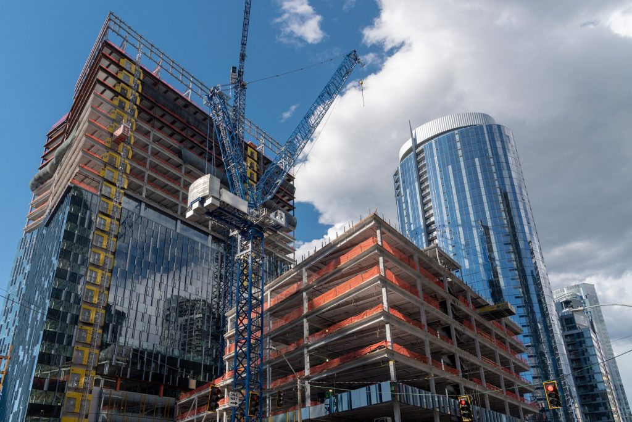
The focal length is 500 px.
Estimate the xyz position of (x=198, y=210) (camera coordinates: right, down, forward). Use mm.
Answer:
(-15560, -123, 65688)

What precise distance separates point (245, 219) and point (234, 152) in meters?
14.0

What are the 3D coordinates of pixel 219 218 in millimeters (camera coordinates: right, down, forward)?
(-13148, 1050, 67562)

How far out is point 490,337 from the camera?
75250mm

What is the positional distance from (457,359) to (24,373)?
209 ft

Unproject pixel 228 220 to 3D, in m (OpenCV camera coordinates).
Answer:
(-12.04, 1.31, 67.94)

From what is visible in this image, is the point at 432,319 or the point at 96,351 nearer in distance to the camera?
the point at 432,319

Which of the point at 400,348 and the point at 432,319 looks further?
the point at 432,319

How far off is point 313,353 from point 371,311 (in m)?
11.0

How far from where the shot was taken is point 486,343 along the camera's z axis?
6988cm

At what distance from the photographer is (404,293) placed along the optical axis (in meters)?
53.6

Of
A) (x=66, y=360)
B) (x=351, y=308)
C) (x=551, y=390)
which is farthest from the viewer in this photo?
(x=66, y=360)

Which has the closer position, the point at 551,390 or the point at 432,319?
the point at 551,390

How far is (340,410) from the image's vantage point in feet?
160

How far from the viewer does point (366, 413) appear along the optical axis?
5062 centimetres

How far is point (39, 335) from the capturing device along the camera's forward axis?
74.8 m

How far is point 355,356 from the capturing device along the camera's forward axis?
50.9 metres

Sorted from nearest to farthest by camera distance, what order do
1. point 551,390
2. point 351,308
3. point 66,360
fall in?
1. point 551,390
2. point 351,308
3. point 66,360

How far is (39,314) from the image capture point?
258 feet

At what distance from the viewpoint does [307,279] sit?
62719 mm

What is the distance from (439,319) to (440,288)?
438cm

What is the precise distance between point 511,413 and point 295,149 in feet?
174

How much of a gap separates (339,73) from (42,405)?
66.0 metres
